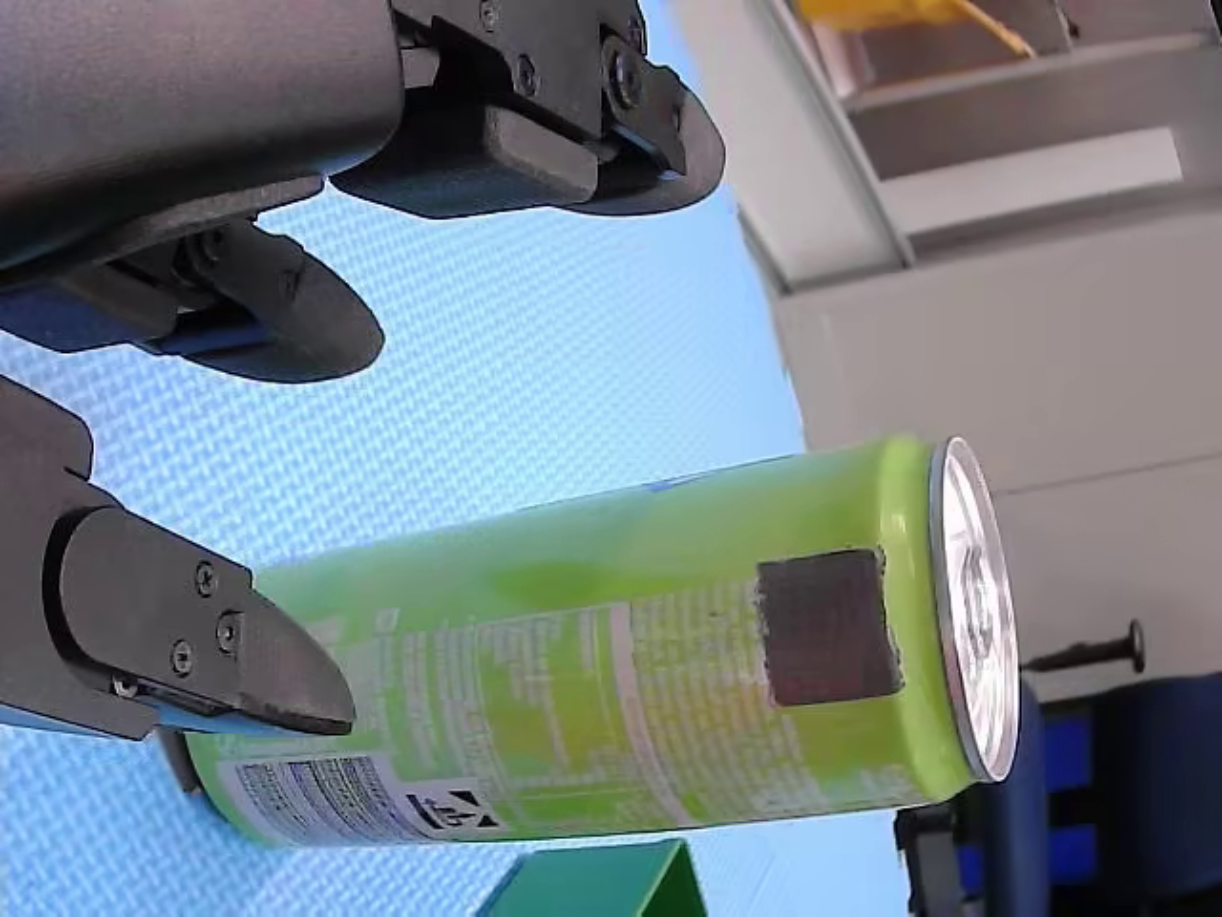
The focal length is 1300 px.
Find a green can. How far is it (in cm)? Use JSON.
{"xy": [631, 660], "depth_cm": 17.8}
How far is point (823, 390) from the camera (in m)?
2.445
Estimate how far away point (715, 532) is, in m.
0.179
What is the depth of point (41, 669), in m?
0.107
